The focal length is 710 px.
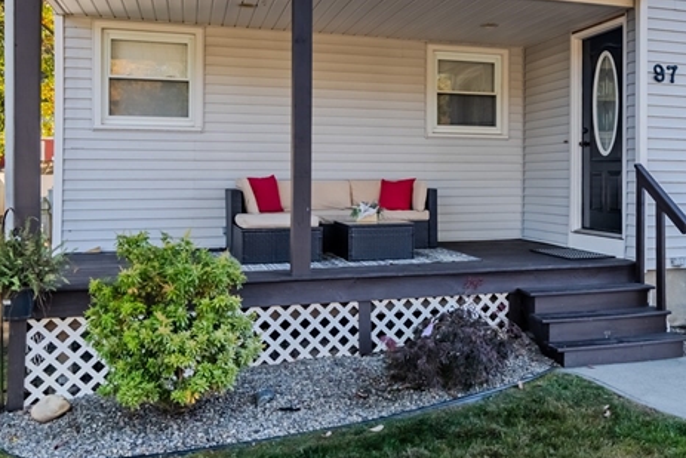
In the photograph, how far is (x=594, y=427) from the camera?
401 centimetres

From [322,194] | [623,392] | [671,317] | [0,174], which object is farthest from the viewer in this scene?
[0,174]

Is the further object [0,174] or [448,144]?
[0,174]

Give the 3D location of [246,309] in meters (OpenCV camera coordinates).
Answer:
(-0.67, 0.58, 5.46)

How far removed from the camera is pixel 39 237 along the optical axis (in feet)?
16.4

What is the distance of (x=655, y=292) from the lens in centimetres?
603

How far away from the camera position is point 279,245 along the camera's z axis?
6371mm

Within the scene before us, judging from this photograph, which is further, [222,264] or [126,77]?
[126,77]

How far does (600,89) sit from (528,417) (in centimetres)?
387

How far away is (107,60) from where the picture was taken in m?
7.18

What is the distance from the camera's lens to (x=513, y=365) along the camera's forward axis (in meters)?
5.28

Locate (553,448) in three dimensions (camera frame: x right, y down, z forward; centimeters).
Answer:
(114, 117, 375)

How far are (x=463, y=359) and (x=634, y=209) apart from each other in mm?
2520

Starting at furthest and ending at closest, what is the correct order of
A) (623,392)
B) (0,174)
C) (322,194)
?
(0,174) > (322,194) > (623,392)

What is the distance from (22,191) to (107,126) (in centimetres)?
234

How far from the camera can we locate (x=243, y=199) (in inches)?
277

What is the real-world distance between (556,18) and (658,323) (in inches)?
118

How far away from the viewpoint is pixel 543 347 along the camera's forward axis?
549cm

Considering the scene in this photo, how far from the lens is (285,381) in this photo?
5.29 m

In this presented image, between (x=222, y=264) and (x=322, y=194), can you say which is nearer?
(x=222, y=264)

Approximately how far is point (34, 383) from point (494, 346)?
123 inches

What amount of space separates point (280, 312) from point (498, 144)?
3555 millimetres

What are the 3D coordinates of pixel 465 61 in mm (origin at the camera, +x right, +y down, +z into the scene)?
(1419, -1907, 7909)
